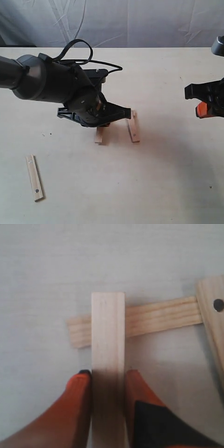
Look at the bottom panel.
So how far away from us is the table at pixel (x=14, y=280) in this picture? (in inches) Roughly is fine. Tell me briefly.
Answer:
The camera is separated from the table at pixel (x=14, y=280) by 5in.
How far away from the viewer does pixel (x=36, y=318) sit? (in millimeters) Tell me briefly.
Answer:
The camera is separated from pixel (x=36, y=318) by 138mm.
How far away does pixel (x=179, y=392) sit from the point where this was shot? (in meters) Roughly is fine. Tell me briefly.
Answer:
From the viewpoint of this photo, pixel (x=179, y=392) is 0.14m away.
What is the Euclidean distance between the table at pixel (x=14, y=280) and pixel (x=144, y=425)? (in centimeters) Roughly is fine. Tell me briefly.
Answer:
The real-world distance between the table at pixel (x=14, y=280) and pixel (x=144, y=425) is approximately 11cm.
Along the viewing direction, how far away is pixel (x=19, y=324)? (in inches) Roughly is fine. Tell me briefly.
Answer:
Along the camera's viewing axis, pixel (x=19, y=324) is 5in out.
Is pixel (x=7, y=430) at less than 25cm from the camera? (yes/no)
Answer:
Yes.
